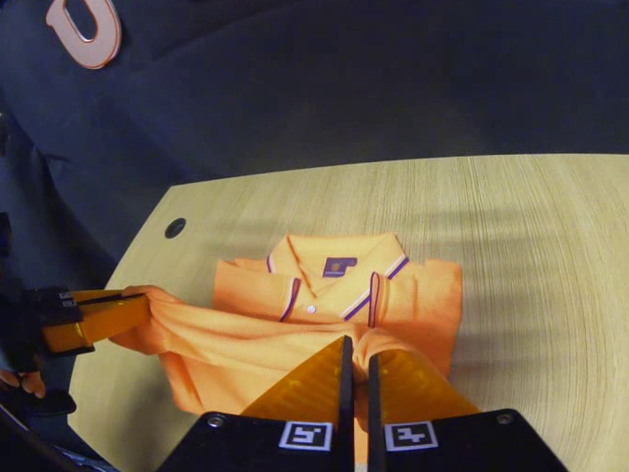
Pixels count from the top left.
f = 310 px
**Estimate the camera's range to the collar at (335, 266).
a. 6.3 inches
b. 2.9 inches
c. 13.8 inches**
c

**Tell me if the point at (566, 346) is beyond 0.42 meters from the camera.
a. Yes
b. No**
b

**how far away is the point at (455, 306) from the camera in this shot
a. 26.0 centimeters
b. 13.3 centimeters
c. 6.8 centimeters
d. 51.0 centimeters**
a

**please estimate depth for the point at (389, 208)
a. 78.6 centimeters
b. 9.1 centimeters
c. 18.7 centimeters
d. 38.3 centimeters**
d

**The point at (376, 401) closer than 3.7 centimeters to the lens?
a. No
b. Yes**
a

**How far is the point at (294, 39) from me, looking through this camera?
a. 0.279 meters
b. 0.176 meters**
a

